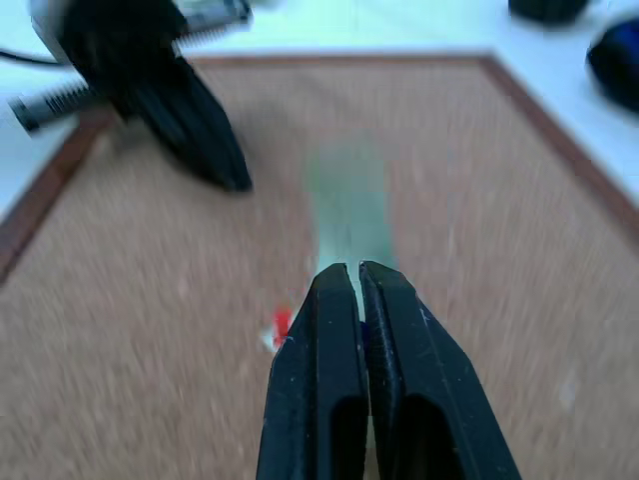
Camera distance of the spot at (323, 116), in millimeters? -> 247 mm
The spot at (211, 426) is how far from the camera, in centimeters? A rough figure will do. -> 12 cm
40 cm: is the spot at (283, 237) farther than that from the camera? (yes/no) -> no
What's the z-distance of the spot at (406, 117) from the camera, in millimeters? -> 246 mm
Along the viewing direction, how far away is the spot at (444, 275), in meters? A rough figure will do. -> 0.16 m
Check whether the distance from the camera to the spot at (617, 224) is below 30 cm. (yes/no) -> yes
